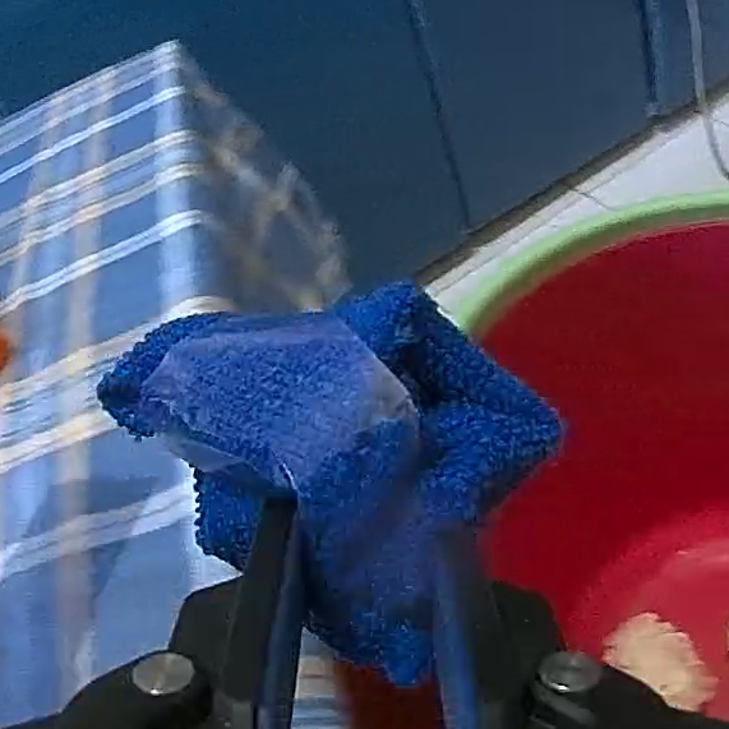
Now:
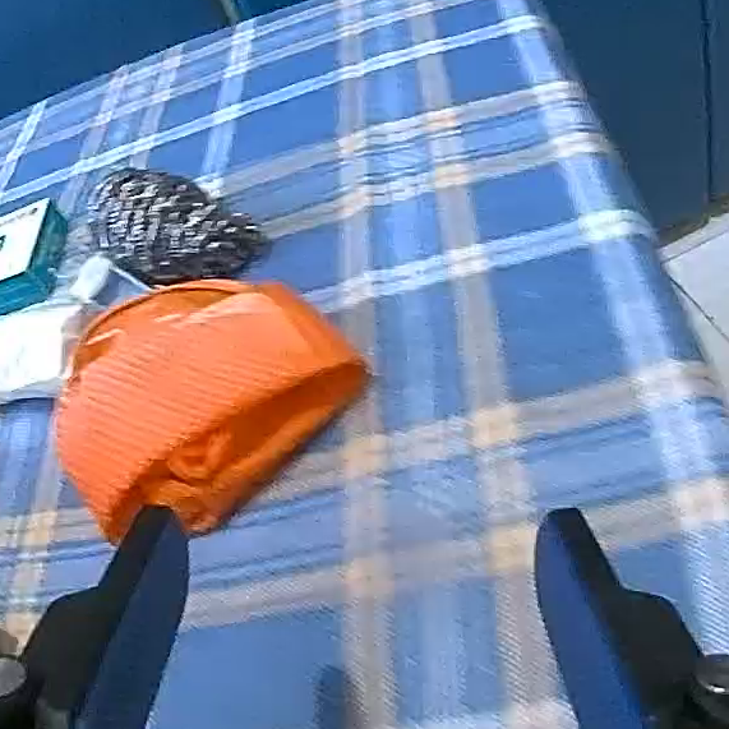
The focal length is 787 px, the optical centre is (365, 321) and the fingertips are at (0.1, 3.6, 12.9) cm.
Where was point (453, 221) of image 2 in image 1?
[84, 241]
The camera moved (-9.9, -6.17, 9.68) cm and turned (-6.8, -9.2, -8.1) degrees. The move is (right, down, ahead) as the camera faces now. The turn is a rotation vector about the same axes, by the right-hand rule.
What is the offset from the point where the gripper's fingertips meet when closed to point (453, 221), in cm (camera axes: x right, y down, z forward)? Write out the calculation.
In image 1: (84, 241)
Lens distortion: too large to triangulate
Estimated depth ~ 27.6 cm
Right of the camera = (x - centre x) * depth / focal length = (453 - 365) * 27.6 / 787 = 3.1 cm
Down from the camera = (y - centre y) * depth / focal length = (221 - 321) * 27.6 / 787 = -3.5 cm
Offset = (right, down, depth) - fingertips = (3.1, -3.5, 27.6) - (0.1, 3.6, 12.9) = (3.0, -7.1, 14.7) cm
If I closed now, would that point be between the fingertips? no
